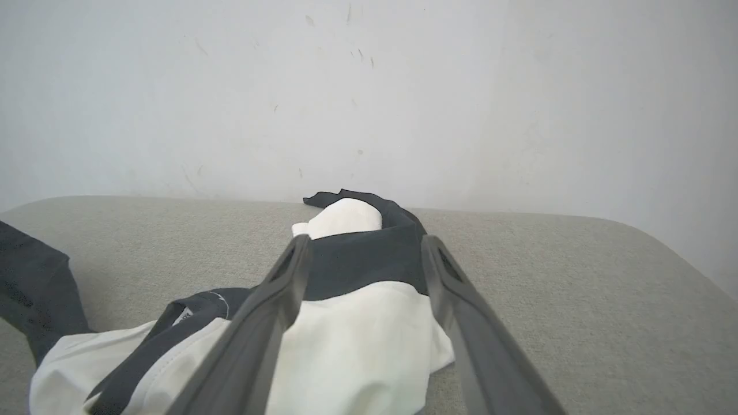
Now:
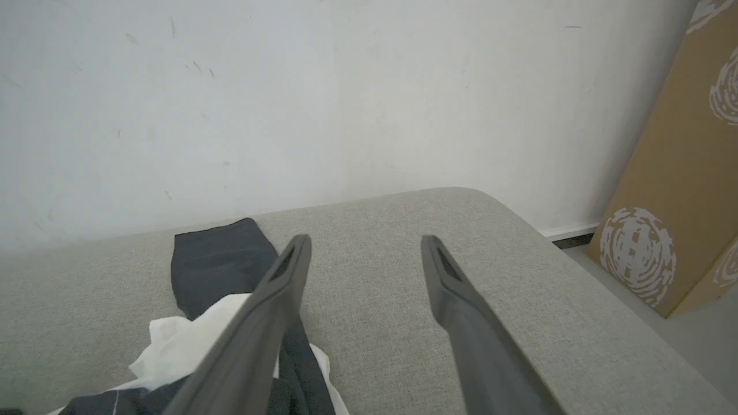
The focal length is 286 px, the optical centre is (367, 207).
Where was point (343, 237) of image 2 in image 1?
[489, 248]
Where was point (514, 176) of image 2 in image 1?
[672, 223]
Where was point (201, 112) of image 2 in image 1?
[351, 98]
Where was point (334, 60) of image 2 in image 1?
[497, 60]
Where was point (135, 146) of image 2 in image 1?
[285, 122]
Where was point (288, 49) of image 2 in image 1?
[452, 45]
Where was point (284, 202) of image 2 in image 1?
[402, 200]
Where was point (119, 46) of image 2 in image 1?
[296, 28]
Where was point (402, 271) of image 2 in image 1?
[572, 302]
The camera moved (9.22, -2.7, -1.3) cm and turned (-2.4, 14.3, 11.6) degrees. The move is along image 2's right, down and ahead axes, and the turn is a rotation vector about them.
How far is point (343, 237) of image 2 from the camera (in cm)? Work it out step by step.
Same point in image 1: (489, 248)
Lens distortion: small
Without the rotation = (489, 248) rotated by (2.4, -14.3, -11.6) degrees = (415, 217)
Disparity in x = 415 - 343 = 72 px
Pixels from centre = 415 - 367 = 48 px
Depth = (focal length * move right - pixels from centre * move ahead) / disparity = (286 * 9.22 - 48 * (-1.3)) / 72 = (2636.92 - (-62.4)) / 72 = 2699.32 / 72 = 37.5 cm
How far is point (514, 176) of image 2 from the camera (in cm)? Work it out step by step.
Same point in image 1: (672, 223)
Lens distortion: too large to triangulate
Estimated depth ~ 66.8 cm
